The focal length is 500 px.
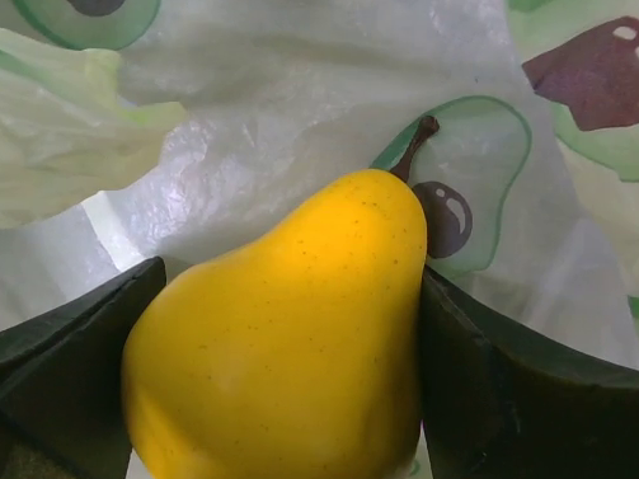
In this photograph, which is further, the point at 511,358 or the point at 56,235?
the point at 56,235

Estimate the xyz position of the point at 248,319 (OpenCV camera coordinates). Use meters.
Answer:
(-0.014, 0.016, 0.100)

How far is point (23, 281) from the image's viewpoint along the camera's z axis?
16.8cm

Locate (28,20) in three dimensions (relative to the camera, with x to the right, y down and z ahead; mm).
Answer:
(-84, -63, 136)

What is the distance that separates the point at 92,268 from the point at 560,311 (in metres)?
0.148

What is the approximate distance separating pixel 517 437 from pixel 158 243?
4.54 inches

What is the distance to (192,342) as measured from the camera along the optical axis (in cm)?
9.8

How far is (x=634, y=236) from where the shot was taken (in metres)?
0.144

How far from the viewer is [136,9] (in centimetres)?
13.3

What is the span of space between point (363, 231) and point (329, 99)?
0.042m

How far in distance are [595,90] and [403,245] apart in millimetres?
66

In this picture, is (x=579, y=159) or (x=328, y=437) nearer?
(x=328, y=437)

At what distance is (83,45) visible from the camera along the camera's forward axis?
0.137 metres

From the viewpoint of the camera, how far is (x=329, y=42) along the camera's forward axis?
0.132 meters

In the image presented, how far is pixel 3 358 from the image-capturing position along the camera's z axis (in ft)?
0.246

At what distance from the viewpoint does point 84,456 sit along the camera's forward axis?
0.319ft

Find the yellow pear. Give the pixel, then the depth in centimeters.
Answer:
(266, 353), 9.7 centimeters

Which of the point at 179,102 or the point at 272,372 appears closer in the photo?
the point at 272,372
